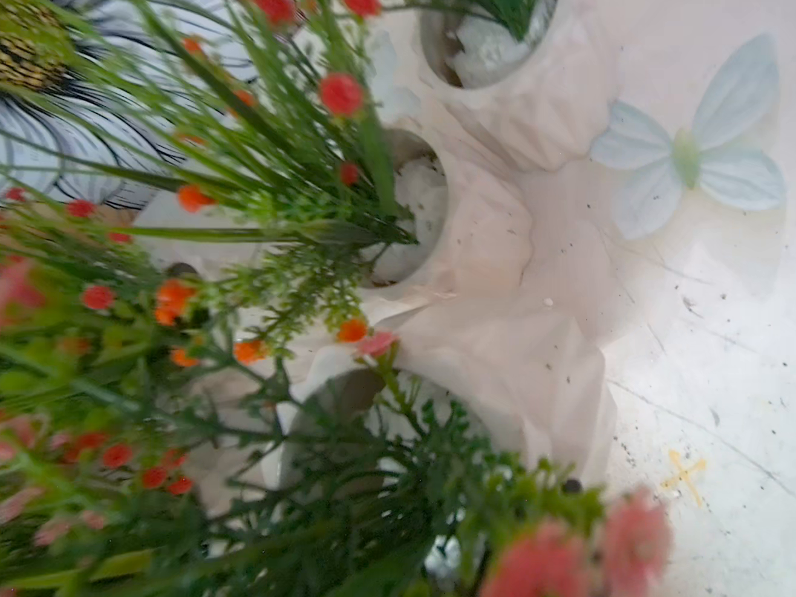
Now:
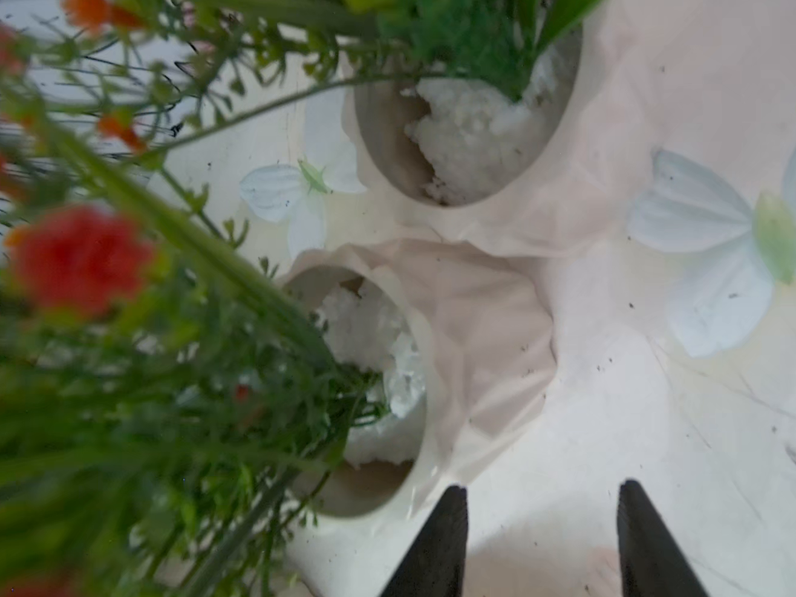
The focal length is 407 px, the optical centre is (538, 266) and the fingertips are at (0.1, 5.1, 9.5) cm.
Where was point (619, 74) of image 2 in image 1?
[577, 17]
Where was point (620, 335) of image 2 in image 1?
[579, 227]
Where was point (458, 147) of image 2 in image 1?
[480, 69]
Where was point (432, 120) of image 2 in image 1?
[465, 54]
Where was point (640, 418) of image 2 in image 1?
[588, 285]
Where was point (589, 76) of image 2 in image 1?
[560, 15]
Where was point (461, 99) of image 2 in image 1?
[485, 40]
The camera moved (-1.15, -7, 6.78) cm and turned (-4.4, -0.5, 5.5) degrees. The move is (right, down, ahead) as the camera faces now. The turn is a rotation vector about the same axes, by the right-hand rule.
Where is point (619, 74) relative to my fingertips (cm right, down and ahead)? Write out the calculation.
Same point in image 1: (577, 17)
Lens distortion: small, but non-square pixels can throw off triangulation
Depth by eye ≈ 10.0 cm
Right of the camera ≈ 2.0 cm
Down from the camera ≈ -4.4 cm
From the fingertips = (right, down, depth) - fingertips = (2.0, -4.4, 10.0) - (0.1, 5.1, 9.5) = (1.9, -9.5, 0.5) cm
Between the fingers? no
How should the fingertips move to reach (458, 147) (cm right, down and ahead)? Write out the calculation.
Same point in image 1: (480, 69)
Lens distortion: small, but non-square pixels can throw off triangulation
Depth by eye ≈ 13.0 cm
Right of the camera ≈ -2.6 cm
Down from the camera ≈ -3.6 cm
From the fingertips = (right, down, depth) - fingertips = (-2.6, -3.6, 13.0) - (0.1, 5.1, 9.5) = (-2.7, -8.7, 3.5) cm
Between the fingers? no
